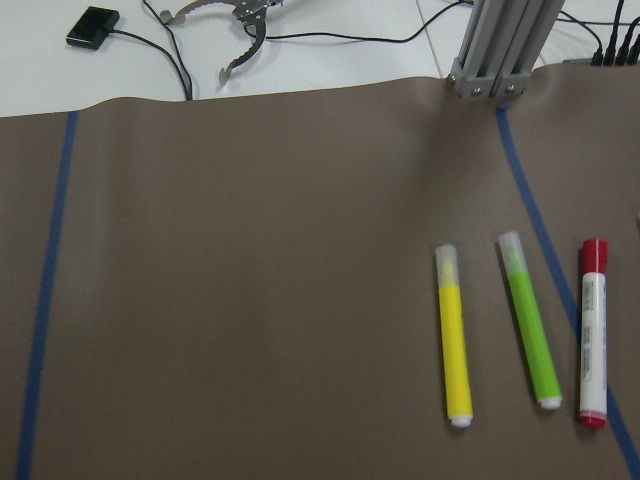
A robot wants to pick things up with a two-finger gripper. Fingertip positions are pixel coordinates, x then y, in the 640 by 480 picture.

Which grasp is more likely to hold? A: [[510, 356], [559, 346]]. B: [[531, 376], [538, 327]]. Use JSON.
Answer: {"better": "A", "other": "too_narrow"}

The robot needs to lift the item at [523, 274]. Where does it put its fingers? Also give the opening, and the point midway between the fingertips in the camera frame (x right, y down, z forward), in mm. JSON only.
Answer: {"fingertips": [[497, 339], [565, 326]], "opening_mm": 52, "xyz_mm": [160, 69, 350]}

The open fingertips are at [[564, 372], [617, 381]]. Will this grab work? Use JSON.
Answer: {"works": true}

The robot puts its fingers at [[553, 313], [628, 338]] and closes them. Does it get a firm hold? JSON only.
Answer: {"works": true}

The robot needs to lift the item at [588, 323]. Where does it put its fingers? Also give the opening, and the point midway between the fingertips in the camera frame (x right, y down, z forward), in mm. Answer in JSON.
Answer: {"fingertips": [[564, 334], [617, 338]], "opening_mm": 37, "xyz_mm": [202, 71, 346]}

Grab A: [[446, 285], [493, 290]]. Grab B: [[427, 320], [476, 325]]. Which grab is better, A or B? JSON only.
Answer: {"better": "B", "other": "slips"}

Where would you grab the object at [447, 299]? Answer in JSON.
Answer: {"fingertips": [[427, 348], [479, 348]]}

